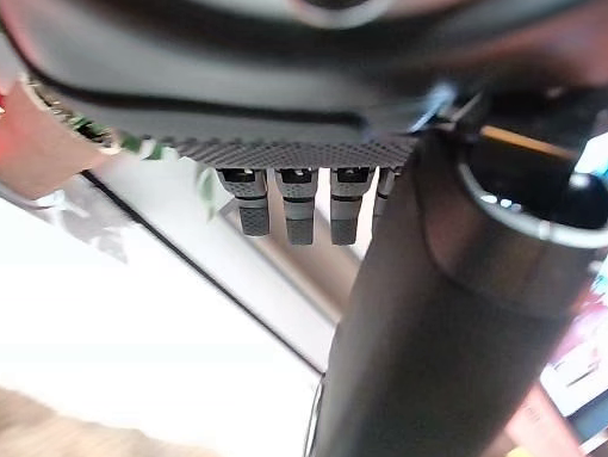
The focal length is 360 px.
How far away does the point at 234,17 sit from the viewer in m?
0.05

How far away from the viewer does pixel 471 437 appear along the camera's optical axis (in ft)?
0.20

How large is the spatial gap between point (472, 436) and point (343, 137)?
0.06 metres

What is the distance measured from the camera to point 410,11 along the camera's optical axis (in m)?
0.05

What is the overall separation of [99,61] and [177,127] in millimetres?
16

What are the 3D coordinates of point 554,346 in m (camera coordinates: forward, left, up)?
(0.055, -0.041, -0.019)

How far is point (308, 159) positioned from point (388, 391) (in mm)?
56

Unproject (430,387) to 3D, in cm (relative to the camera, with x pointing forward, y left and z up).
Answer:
(5.9, -2.2, -2.7)

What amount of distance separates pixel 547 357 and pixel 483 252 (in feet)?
0.08

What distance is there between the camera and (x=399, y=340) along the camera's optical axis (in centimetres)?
5.8

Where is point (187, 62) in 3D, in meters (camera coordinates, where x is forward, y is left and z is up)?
(0.056, 0.017, 0.024)

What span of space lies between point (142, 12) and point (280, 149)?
0.04 metres

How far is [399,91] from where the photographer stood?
0.05 meters

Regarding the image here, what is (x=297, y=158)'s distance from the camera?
0.09 m

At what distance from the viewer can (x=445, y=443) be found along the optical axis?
2.49 inches

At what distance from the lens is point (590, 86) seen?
0.169ft

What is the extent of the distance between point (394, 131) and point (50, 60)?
0.05m

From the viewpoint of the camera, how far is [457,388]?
0.189 ft
